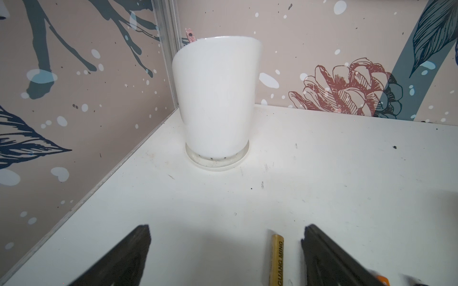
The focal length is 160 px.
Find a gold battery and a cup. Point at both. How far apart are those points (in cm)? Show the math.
Gold battery: at (276, 257), depth ≈ 16.1 cm
Cup: at (215, 99), depth ≈ 20.2 cm
Difference across the image ≈ 17.1 cm
Depth difference = 20.2 - 16.1 = 4.1 cm
Straight-line distance = √(difference across the image² + depth difference²) = √(17.1² + 4.1²) = 17.6 cm
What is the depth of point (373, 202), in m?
0.218
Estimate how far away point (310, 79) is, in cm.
46.6
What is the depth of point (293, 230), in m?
0.192
